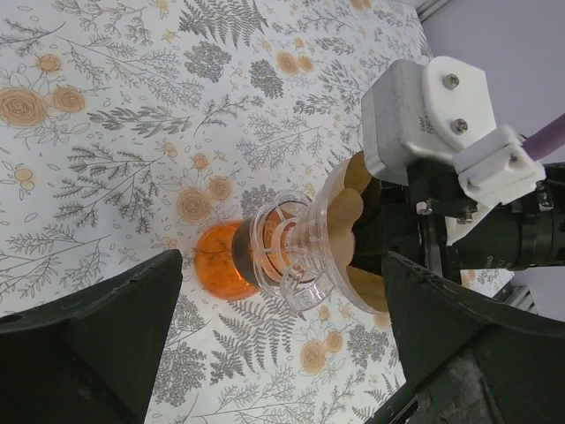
| front-most of the surface at [531, 252], the surface at [297, 230] | The surface at [531, 252]. |
| closer: the surface at [463, 69] or the surface at [520, 297] | The surface at [463, 69]. |
| lens-to-surface at [287, 103] distance | 20.2in. |
| distance camera to the surface at [158, 82] | 15.7in. |
| real distance the surface at [520, 297] to the surface at [297, 230] | 31.6in. |
